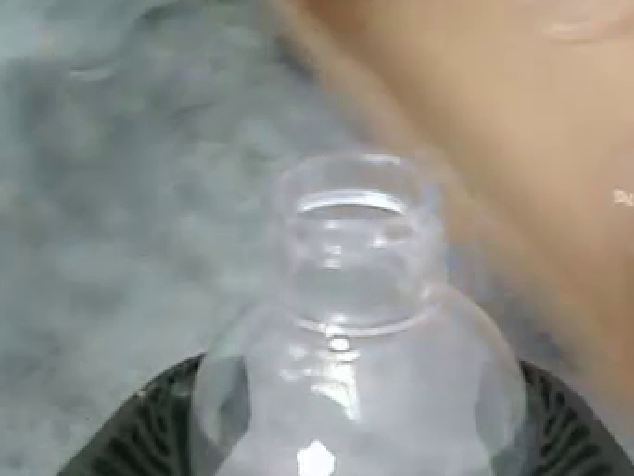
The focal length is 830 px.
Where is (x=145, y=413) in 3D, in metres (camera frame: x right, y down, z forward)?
(-0.023, 0.024, 0.115)

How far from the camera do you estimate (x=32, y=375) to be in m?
0.23

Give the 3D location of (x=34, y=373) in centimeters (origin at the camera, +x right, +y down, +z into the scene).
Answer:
(-7.5, 3.6, 23.4)

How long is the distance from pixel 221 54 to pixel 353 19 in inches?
1.59

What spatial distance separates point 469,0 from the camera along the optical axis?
24.8 centimetres

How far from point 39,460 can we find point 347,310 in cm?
14.8

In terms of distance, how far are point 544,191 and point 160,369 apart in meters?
0.12

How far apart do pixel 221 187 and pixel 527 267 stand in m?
0.09

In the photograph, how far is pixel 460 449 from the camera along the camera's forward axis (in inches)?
4.38

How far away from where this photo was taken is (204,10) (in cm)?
23.9

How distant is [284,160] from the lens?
23.9 cm

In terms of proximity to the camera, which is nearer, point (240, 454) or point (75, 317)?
point (240, 454)

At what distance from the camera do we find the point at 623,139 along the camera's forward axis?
9.81 inches

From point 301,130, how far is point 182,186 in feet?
0.12

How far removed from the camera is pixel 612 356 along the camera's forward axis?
0.23m

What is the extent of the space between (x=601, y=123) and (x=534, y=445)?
16.3 centimetres

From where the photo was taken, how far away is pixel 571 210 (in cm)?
24.8

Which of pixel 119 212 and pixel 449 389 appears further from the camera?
pixel 119 212

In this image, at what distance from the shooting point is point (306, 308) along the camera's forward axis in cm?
11.9

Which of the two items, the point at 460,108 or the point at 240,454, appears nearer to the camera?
the point at 240,454

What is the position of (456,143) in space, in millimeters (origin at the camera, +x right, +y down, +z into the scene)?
(42, -28, 247)
